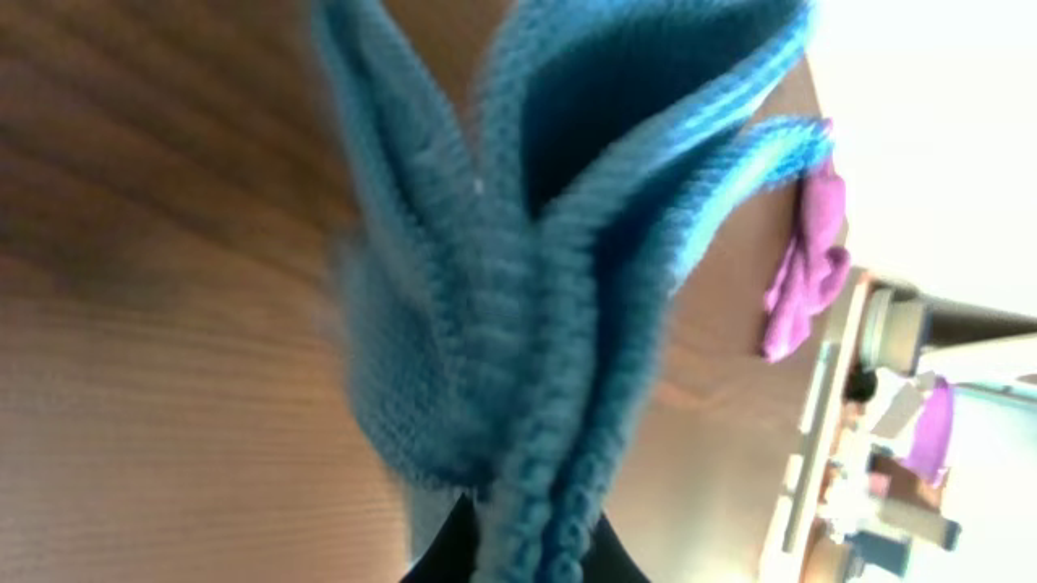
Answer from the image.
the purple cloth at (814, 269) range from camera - 21.5 inches
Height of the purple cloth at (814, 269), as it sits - 1.6 inches
